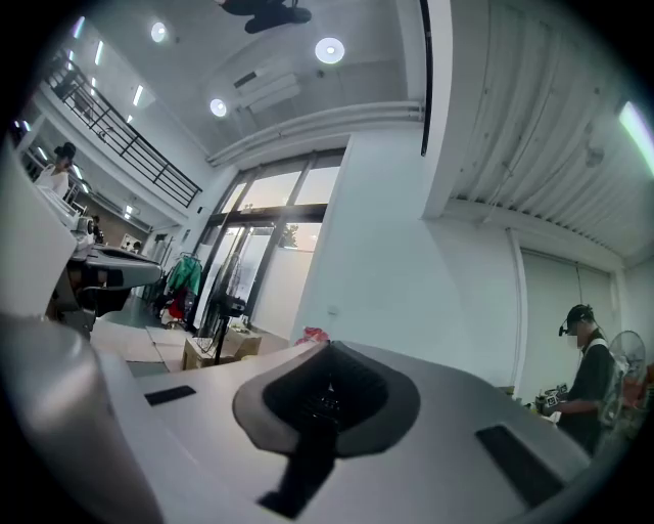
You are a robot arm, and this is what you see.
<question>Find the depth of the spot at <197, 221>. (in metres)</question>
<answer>3.71 m</answer>
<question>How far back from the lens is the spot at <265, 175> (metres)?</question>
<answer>3.82 m</answer>
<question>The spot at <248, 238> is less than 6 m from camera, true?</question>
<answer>yes</answer>
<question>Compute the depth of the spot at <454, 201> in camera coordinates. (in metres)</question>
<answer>1.57 m</answer>
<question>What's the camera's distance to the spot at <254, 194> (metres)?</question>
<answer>3.55 m</answer>
